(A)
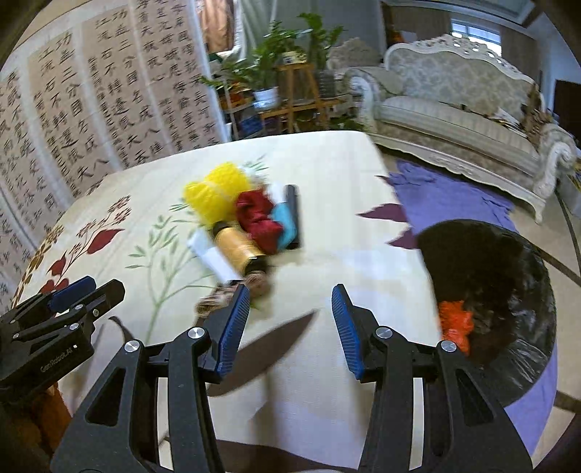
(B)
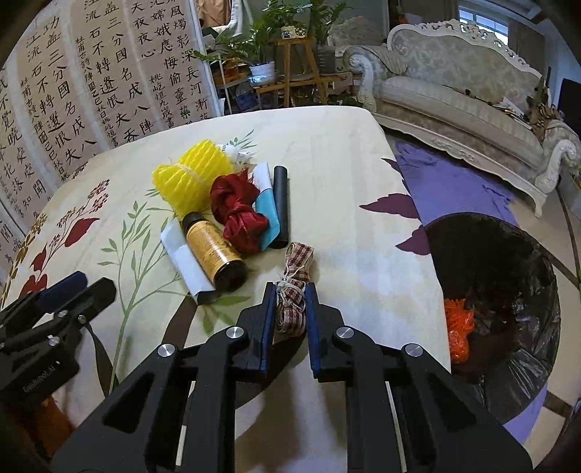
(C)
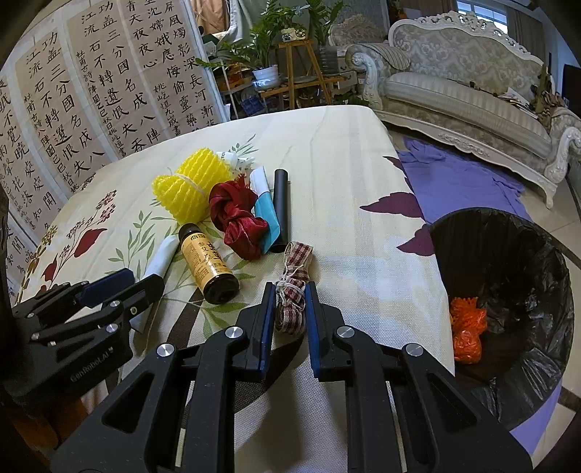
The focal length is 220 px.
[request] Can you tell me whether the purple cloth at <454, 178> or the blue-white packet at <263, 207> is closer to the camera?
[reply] blue-white packet
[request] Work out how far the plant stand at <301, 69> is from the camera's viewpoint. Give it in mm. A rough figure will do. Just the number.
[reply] 1094
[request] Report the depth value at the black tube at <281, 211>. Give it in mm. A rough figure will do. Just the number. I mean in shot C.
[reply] 166
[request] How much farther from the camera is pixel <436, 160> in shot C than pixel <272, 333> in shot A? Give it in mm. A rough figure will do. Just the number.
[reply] 1014
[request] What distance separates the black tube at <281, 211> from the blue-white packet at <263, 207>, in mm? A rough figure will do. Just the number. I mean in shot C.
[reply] 14
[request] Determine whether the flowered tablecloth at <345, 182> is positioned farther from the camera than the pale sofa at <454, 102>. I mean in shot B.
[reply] no
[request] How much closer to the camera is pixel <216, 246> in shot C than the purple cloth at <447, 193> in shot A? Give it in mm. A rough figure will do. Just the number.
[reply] 981
